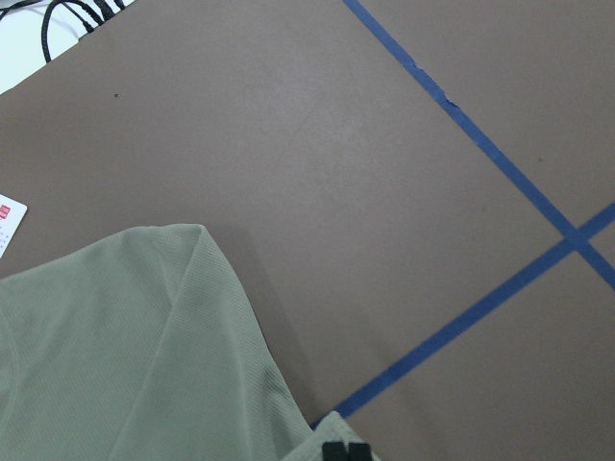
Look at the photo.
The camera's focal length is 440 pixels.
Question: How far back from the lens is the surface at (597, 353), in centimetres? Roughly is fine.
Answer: Close to 28 cm.

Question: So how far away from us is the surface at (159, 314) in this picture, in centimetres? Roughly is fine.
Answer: The camera is 33 cm from the surface at (159, 314).

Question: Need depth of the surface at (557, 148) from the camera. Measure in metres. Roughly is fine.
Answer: It's 0.32 m away.

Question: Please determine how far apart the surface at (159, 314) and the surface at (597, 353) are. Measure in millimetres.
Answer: They're about 296 mm apart.

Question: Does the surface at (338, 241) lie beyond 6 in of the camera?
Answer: Yes

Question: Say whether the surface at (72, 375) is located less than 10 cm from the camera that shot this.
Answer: No

